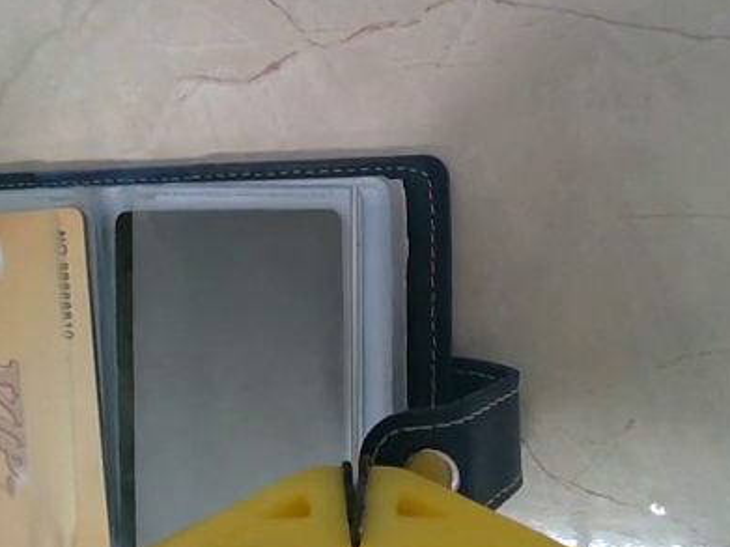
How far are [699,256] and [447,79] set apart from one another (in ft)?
0.196

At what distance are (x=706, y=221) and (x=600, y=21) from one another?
43 millimetres

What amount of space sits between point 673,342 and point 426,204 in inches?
2.13

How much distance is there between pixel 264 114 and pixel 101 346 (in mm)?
64

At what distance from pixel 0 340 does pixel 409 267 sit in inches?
3.97

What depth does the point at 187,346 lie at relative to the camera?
0.527ft

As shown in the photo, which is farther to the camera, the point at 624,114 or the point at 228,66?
the point at 228,66

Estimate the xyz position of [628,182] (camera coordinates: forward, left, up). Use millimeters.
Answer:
(141, -50, 18)

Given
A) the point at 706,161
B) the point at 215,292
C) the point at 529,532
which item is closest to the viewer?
the point at 529,532

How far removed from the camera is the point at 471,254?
0.496 feet

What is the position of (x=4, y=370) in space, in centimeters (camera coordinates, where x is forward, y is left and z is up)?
(17.5, 8.7, -2.3)

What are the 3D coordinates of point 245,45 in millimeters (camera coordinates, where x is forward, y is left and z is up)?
(161, 27, 51)

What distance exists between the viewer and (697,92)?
0.447 feet

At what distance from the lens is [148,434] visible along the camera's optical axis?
165 mm

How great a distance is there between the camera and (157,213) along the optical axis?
0.160m

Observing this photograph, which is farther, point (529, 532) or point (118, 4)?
point (118, 4)

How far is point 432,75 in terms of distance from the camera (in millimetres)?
150

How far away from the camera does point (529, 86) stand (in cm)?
14.5

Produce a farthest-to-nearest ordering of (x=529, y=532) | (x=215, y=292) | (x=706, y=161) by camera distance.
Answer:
(x=215, y=292)
(x=706, y=161)
(x=529, y=532)

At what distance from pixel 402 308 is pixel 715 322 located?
59 mm

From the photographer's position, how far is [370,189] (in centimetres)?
14.8

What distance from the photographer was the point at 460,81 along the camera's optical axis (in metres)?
0.149

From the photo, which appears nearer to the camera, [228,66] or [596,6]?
[596,6]
